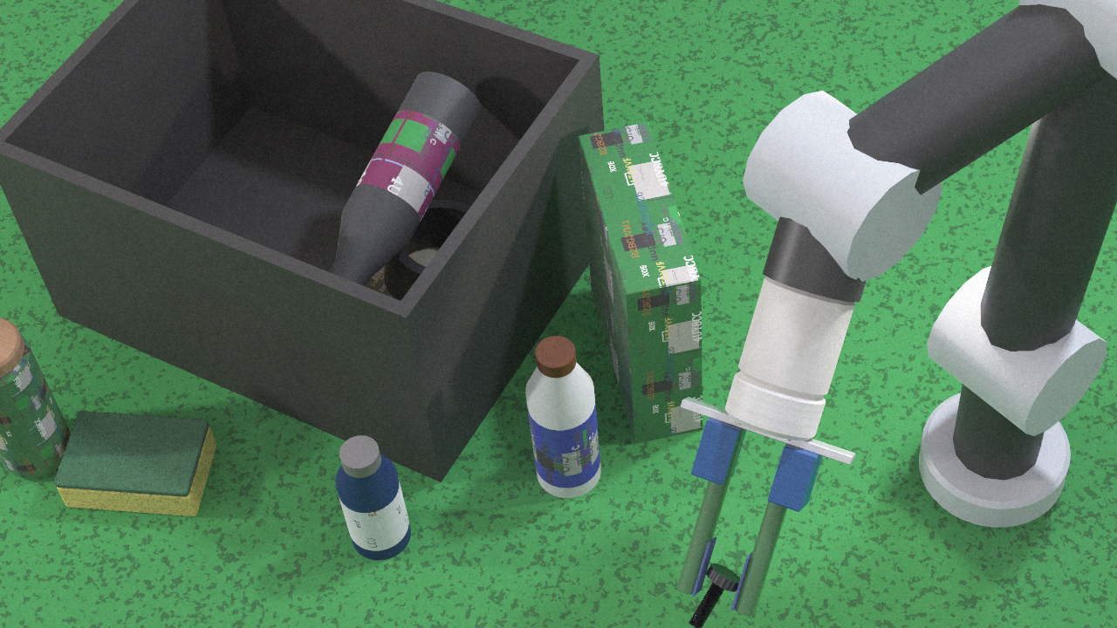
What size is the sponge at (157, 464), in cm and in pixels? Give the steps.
True size ≈ 12.0 cm
Edges: (62, 457), (210, 468)
Apparent size = √((210 - 62)² + (468 - 457)²) = 148 px
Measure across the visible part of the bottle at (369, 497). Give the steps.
True size ≈ 4.7 cm
Edges: (341, 505), (401, 489)
Apparent size = √((401 - 341)² + (505 - 489)²) = 62 px
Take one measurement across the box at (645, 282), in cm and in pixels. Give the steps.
True size ≈ 25.7 cm
Edges: (613, 129), (677, 434)
Apparent size = √((677 - 613)² + (434 - 129)²) = 312 px
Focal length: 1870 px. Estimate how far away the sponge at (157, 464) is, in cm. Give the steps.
Distance from the camera = focal length · true size / apparent size = 1870 · 12.0 / 148 = 151.6 cm
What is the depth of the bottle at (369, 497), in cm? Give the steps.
Distance from the camera = focal length · true size / apparent size = 1870 · 4.7 / 62 = 141.8 cm
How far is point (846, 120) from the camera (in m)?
1.22
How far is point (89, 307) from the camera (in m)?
1.63
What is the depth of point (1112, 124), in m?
1.18
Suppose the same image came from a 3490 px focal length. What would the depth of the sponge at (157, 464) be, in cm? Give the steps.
Distance from the camera = focal length · true size / apparent size = 3490 · 12.0 / 148 = 283.0 cm
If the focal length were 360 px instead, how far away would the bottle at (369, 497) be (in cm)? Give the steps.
Distance from the camera = focal length · true size / apparent size = 360 · 4.7 / 62 = 27.3 cm
